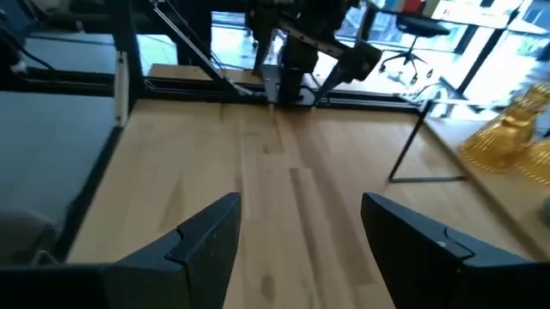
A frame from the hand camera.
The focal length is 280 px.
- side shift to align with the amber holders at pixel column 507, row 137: 0.29 meters right.
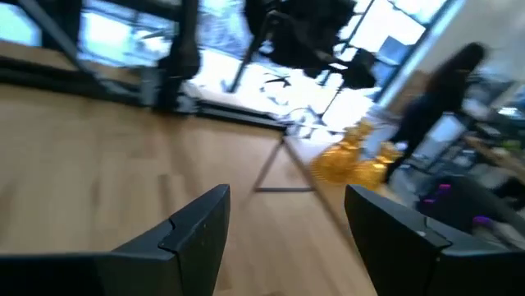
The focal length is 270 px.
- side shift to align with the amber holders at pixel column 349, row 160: 0.13 meters right.
